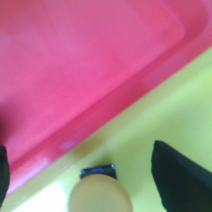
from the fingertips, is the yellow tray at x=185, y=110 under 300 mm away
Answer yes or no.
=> Yes.
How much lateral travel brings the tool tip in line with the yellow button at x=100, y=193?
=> Right by 0.010 m.
